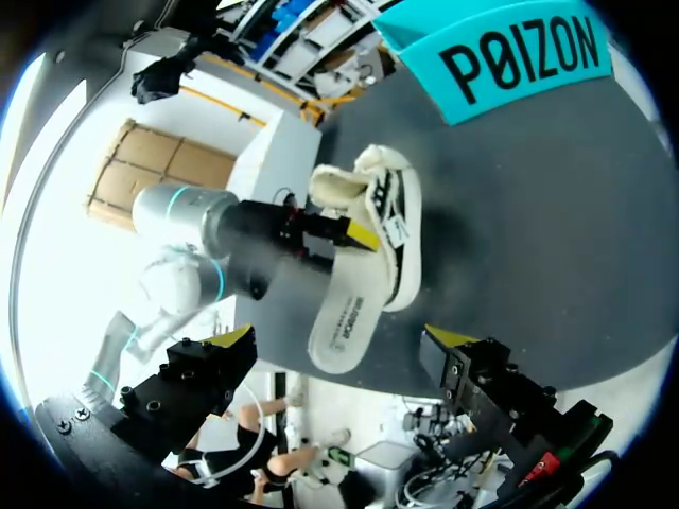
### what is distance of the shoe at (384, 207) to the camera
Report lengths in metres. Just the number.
0.261

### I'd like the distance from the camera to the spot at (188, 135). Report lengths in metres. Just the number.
1.393

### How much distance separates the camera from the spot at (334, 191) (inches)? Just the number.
11.7

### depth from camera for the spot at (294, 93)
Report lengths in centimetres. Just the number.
201.3

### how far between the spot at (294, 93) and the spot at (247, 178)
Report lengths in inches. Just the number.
85.6

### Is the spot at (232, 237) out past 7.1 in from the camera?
yes

